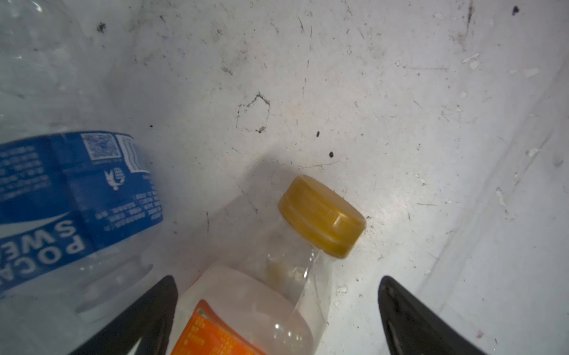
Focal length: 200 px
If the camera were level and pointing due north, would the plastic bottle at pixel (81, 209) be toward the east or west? West.
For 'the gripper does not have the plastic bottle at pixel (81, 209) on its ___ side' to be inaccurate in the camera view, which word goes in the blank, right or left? Left.
